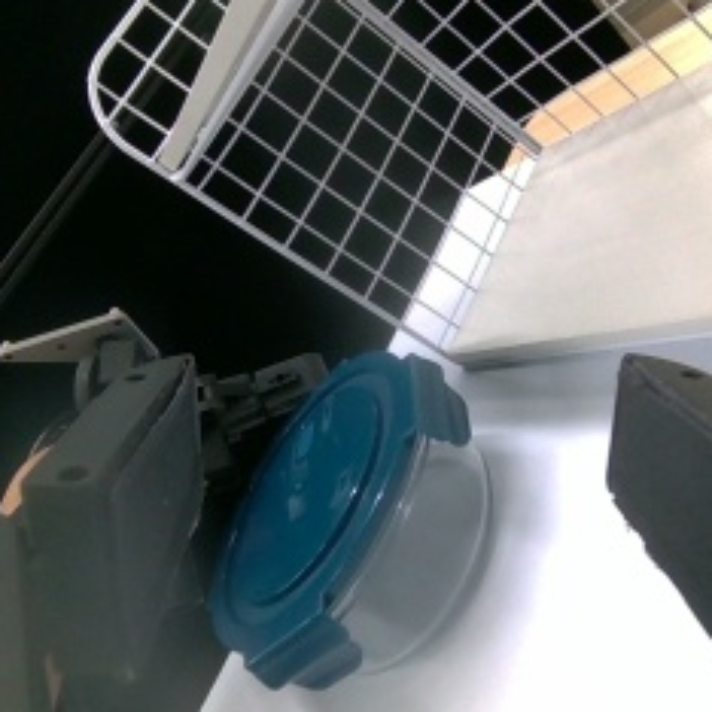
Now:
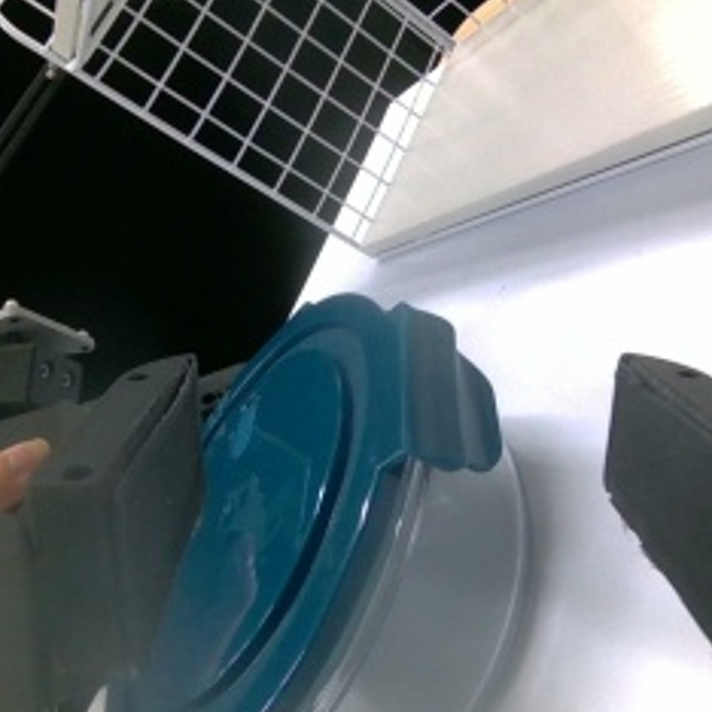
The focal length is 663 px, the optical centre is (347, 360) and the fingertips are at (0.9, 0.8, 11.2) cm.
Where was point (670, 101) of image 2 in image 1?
out of view
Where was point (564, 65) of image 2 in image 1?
[682, 201]
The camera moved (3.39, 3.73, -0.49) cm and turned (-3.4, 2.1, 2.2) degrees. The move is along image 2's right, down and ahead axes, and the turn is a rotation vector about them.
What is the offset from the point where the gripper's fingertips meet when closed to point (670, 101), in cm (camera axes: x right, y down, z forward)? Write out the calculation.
In image 1: out of view, so can't triangulate
Depth by eye ≈ 20.2 cm
Right of the camera ≈ 10.0 cm
Down from the camera ≈ -8.0 cm
From the fingertips = (right, down, depth) - fingertips = (10.0, -8.0, 20.2) - (0.9, 0.8, 11.2) = (9.1, -8.8, 9.0) cm
Between the fingers? no
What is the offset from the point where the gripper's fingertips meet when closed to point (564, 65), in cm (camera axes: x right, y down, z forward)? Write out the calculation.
In image 1: (682, 201)
Lens distortion: small
With the camera's turn undone = (682, 201) rotated by (3.4, -2.1, -2.2) degrees = (650, 150)
Shift in x = 650 - 564 = 86 px
Pixels from centre = 650 - 347 = 303 px
Depth = (focal length × move right - pixels from centre × move ahead) / shift = (663 × 3.39 - 303 × (-0.49)) / 86 = (2247.57 - (-148.47)) / 86 = 2396.04 / 86 = 27.9 cm
Right of the camera = (x - centre x) × depth / focal length = (564 - 347) × 27.9 / 663 = 9.1 cm
Down from the camera = (y - centre y) × depth / focal length = (65 - 360) × 27.9 / 663 = -12.4 cm
From the fingertips = (right, down, depth) - fingertips = (9.1, -12.4, 27.9) - (0.9, 0.8, 11.2) = (8.2, -13.2, 16.7) cm
Between the fingers? no
